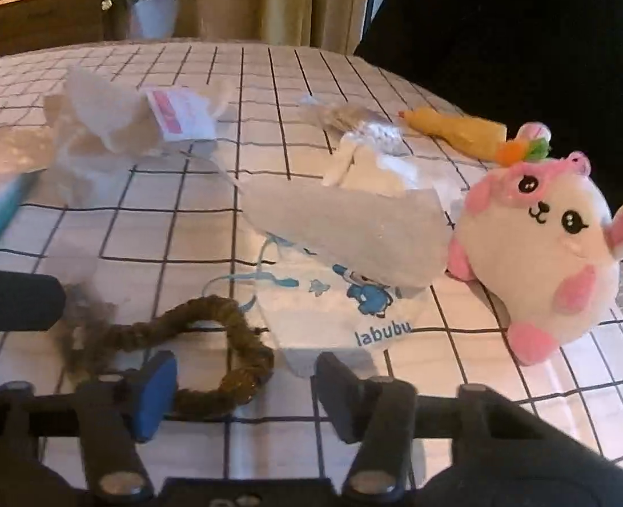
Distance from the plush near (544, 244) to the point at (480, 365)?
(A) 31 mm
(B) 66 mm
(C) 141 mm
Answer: B
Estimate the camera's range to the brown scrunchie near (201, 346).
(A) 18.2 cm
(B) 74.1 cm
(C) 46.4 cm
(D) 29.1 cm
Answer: A
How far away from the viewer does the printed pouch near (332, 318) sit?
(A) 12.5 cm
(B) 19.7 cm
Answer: B
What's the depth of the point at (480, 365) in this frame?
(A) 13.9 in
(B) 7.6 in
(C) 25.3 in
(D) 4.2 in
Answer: B
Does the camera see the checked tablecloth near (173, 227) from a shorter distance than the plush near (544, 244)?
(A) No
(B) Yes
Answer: A
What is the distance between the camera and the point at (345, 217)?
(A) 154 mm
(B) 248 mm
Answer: B
